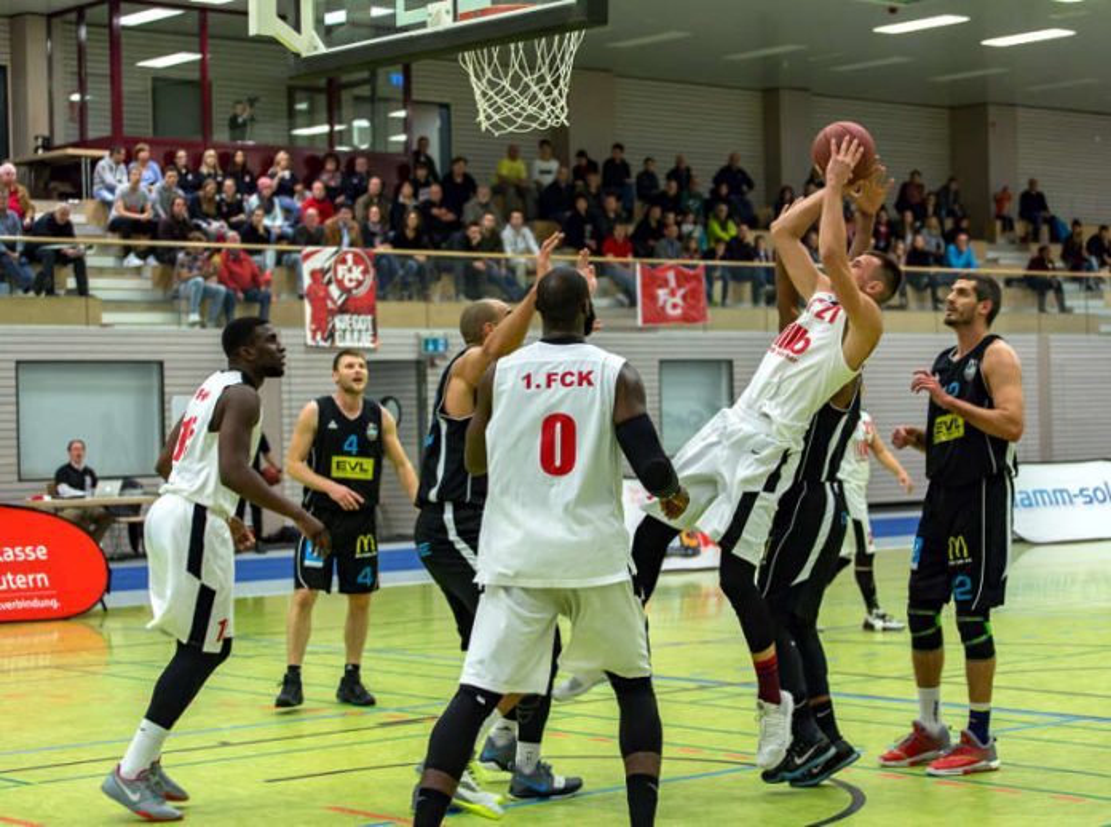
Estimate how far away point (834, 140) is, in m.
7.50
